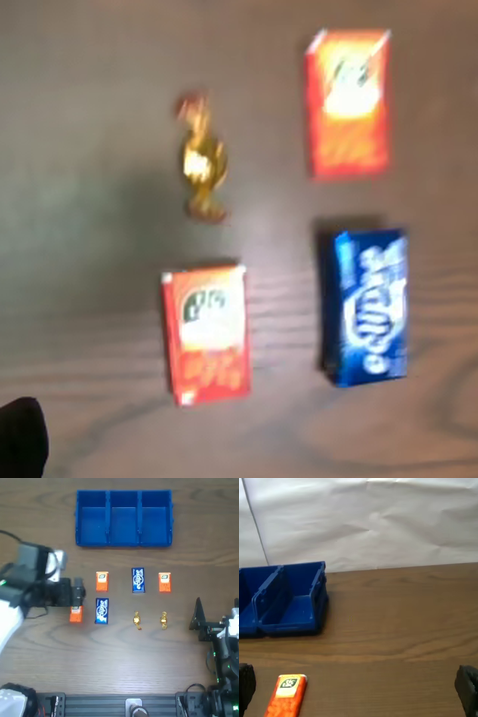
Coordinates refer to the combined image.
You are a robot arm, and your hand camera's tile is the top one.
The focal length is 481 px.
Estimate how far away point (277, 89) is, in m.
0.234
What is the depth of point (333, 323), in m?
0.238
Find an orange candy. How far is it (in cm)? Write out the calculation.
Position in the image: (206, 332)
Endpoints: (202, 267), (210, 401)
Span in the image = √((210 − 202)² + (401 − 267)²) = 134 px
Actual span ≈ 6.5 cm
Depth = focal length × actual span / span in the image = 481 × 6.5 / 134 = 23.3 cm
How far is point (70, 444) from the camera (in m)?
0.224
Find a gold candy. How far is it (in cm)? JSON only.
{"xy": [200, 159], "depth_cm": 22.3}
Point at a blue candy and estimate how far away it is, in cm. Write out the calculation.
Position in the image: (366, 302)
Endpoints: (320, 303), (407, 301)
Span in the image = √((407 − 320)² + (303 − 301)²) = 87 px
Actual span ≈ 4.3 cm
Depth = focal length × actual span / span in the image = 481 × 4.3 / 87 = 23.8 cm
